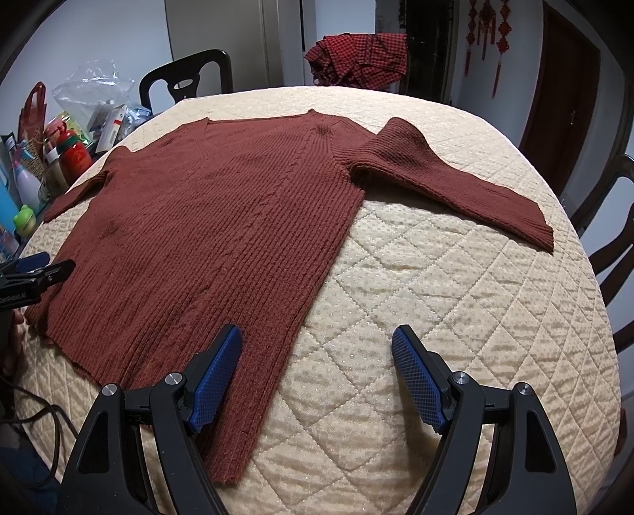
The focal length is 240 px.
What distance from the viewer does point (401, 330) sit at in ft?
0.335

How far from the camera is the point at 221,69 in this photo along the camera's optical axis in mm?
564

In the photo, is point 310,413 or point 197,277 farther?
point 197,277

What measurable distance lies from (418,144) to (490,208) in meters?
0.088

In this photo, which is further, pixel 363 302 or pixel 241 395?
pixel 363 302

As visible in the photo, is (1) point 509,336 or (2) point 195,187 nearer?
(1) point 509,336

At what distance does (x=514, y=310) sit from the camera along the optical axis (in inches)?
4.48

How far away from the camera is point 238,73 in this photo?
0.831m

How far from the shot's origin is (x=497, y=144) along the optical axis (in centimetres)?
27.0

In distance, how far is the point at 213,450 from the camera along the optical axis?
0.244 ft

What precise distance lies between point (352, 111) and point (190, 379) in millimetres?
397

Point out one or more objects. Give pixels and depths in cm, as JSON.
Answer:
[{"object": "rust-red ribbed knit sweater", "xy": [222, 222], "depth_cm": 16.1}, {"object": "cream quilted cover", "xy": [456, 301], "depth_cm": 12.1}]

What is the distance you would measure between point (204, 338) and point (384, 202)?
15.2 cm

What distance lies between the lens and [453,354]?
102 millimetres

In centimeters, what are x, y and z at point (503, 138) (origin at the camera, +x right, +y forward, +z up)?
(34.4, 29.4, 23.0)

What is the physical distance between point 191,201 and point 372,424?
0.649 ft

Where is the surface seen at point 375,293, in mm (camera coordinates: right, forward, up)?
(33, 126, -15)

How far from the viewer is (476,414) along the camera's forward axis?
50 millimetres
